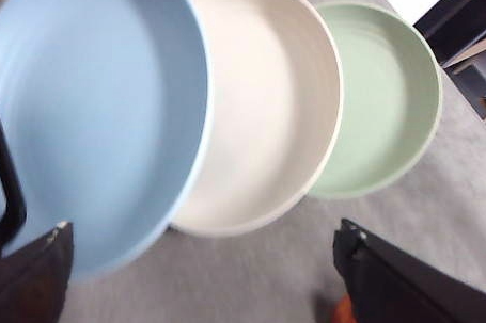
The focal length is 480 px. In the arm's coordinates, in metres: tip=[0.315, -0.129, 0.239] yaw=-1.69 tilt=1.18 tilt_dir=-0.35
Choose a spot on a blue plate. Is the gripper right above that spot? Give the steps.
Blue plate: pixel (96, 96)
Going straight down, the gripper lands: below the picture
Offset right in the picture ≈ -0.016 m
Offset up in the picture ≈ 0.171 m
Picture right, in the arm's axes = (cos(yaw), sin(yaw)) = (cos(-1.69), sin(-1.69)) = (-0.119, -0.993)
Picture up, in the arm's axes = (-sin(yaw), cos(yaw)) = (0.993, -0.119)
Move = offset right × picture right + offset up × picture up = -0.016 × (-0.119, -0.993) + 0.171 × (0.993, -0.119) = (0.172, -0.004) m
Target = tip + move = (0.315, -0.129) + (0.172, -0.004) = (0.487, -0.133) m
Distance to move = √(0.172² + (-0.004)²) = 0.172 m
Lined up (within 0.02 m)? 0.172 ≥ 0.02, so no
